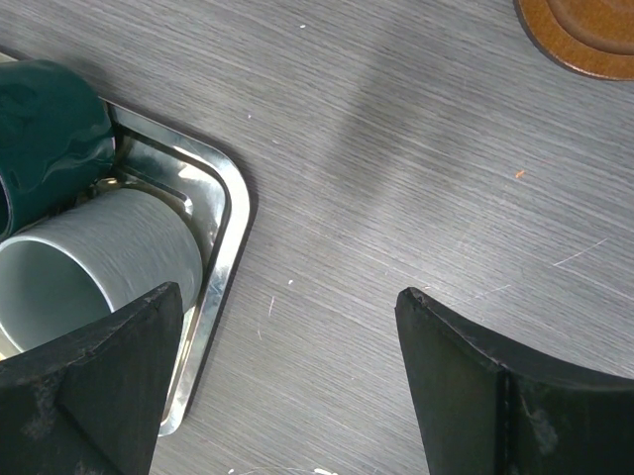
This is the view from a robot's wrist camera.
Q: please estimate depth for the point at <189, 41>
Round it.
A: Approx. 25 centimetres.
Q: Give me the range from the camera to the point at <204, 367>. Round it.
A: Approx. 33 centimetres.
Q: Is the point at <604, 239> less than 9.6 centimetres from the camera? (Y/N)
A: N.
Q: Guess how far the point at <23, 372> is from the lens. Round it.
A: Approx. 7 centimetres.
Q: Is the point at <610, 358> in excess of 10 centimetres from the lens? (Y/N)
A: Y.
